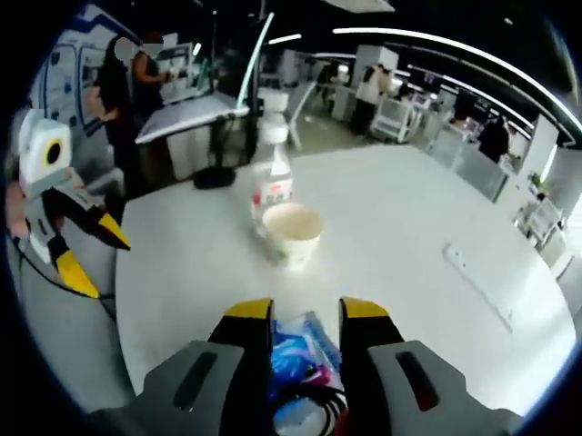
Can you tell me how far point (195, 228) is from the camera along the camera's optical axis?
0.987 feet

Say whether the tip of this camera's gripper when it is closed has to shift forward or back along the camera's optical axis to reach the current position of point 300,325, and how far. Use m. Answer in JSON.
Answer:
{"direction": "forward", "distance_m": 0.068}

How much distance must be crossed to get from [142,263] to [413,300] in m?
0.432

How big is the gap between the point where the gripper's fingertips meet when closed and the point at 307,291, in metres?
0.126

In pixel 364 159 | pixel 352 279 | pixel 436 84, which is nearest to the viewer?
pixel 352 279

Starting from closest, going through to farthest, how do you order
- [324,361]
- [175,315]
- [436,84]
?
[324,361] → [175,315] → [436,84]

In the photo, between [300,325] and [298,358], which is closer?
[298,358]

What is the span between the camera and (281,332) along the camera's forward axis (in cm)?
16.7

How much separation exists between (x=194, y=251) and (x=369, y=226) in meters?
0.312

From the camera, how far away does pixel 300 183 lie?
1.421 ft

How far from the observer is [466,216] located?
42.1 cm

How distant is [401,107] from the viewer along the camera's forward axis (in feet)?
6.781

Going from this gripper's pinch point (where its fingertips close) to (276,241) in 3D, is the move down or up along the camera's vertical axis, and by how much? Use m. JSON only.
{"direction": "up", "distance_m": 0.023}

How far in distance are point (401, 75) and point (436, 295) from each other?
373.0 cm

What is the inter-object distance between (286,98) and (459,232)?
1.706m

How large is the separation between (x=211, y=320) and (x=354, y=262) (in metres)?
0.221

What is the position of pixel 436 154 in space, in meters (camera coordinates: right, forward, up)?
(0.700, 0.786, 0.300)

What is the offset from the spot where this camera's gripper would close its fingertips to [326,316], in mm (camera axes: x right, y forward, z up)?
(21, 90, -76)

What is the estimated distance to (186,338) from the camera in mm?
167

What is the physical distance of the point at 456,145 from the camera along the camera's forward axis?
2.298 ft

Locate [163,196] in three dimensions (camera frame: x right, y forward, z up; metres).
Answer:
(-0.308, 0.354, 0.036)

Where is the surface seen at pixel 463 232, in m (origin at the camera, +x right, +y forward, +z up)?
(0.422, 0.366, -0.050)

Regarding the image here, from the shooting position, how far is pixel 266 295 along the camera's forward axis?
23.2 cm

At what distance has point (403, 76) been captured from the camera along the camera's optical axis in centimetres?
243.3

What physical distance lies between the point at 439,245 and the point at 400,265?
13.2cm

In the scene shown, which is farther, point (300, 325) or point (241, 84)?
point (241, 84)

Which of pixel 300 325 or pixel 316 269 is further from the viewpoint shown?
pixel 316 269
